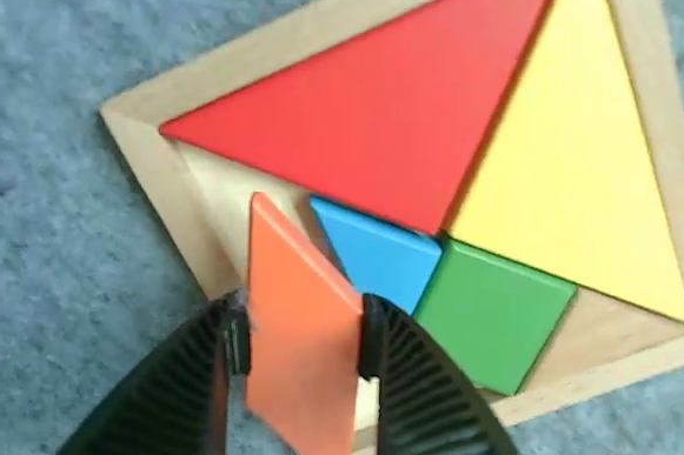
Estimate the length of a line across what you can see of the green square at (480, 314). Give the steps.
Real size ≈ 3.5 cm
Edges: (426, 289), (544, 343)
Size in pixels = sqrt((544 - 426)^2 + (343 - 289)^2) = 130 px
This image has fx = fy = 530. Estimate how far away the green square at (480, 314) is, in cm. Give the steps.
Depth = focal length * real size / size in pixels = 530 * 3.5 / 130 = 14.3 cm
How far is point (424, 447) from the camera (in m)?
0.081
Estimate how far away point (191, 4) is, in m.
0.120
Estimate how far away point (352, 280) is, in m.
0.132
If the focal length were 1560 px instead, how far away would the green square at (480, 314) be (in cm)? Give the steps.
Depth = focal length * real size / size in pixels = 1560 * 3.5 / 130 = 42.0 cm
